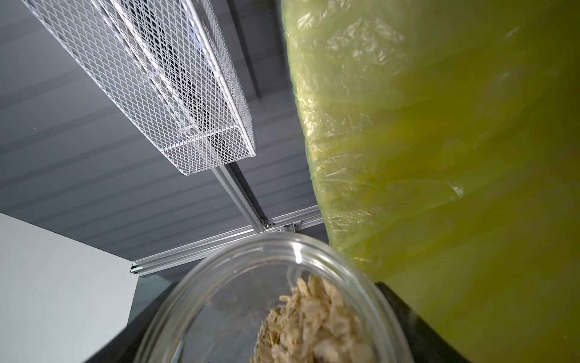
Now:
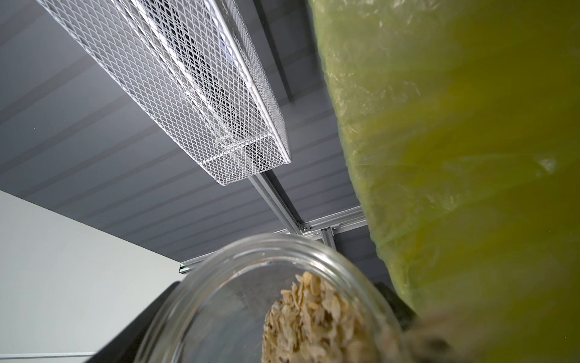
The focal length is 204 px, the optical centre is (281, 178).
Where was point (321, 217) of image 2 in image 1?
[284, 214]
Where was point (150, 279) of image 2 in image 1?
[94, 280]
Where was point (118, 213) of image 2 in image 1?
[57, 205]
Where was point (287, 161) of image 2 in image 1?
[252, 153]
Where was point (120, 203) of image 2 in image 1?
[60, 193]
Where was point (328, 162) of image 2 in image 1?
[293, 161]
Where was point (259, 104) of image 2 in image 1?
[227, 95]
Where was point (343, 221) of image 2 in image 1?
[304, 218]
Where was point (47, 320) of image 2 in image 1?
out of view
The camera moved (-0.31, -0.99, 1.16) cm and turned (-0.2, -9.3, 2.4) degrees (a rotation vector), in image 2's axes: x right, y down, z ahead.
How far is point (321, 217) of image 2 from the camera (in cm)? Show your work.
Match in image 1: (284, 214)
Lens distortion: small
Without the rotation = (284, 214) rotated by (0.2, 9.3, -2.4) degrees = (319, 213)
Parallax in y = 213 - 217 = -4 px, too small to triangulate
Depth ≈ 64.8 cm
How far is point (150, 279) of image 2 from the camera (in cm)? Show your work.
Match in image 1: (94, 280)
Lens distortion: small, but non-square pixels can throw off triangulation
Depth ≈ 64.3 cm
